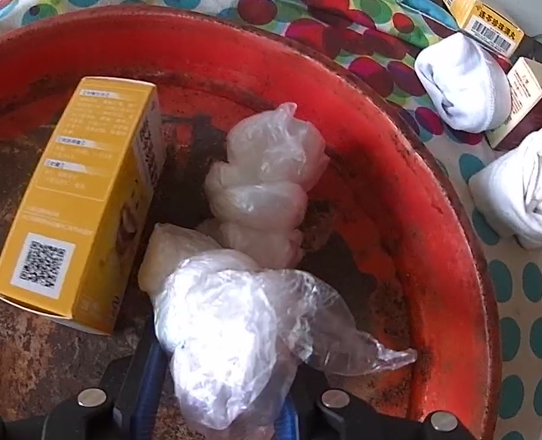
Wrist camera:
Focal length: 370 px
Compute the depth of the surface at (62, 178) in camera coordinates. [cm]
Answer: The surface at (62, 178) sits about 10.0 cm away.
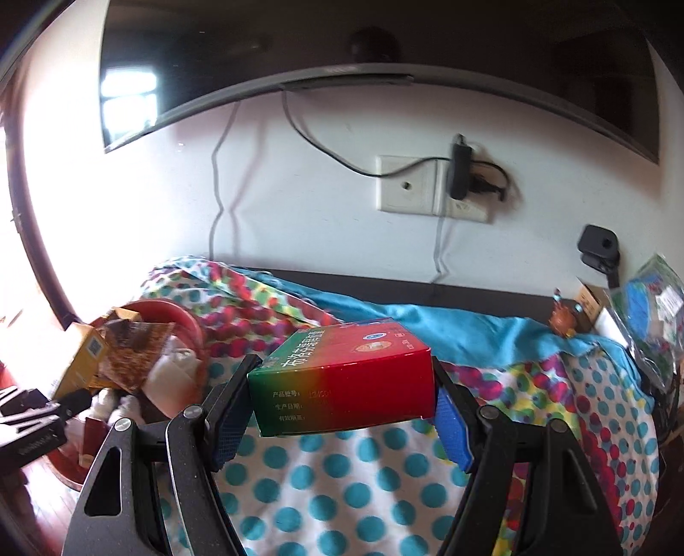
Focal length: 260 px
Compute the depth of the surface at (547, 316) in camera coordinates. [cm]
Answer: The surface at (547, 316) sits about 33.9 cm away.
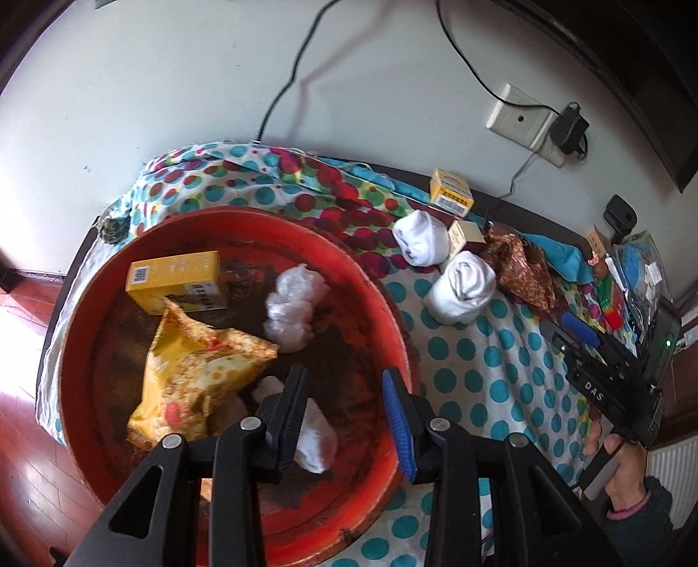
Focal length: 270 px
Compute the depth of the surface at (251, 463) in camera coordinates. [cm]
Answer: The surface at (251, 463) sits about 6.2 cm away.
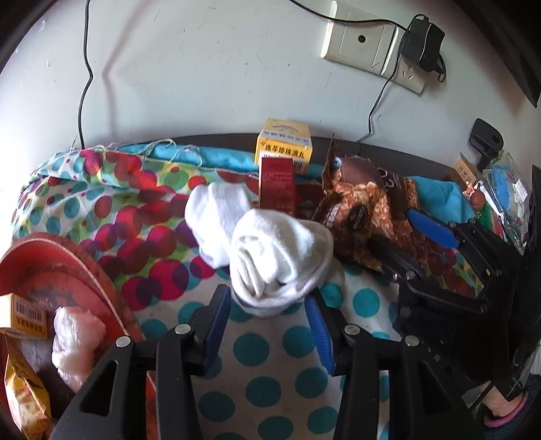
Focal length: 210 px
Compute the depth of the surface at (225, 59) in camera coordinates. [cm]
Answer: The surface at (225, 59) sits about 16.7 cm away.
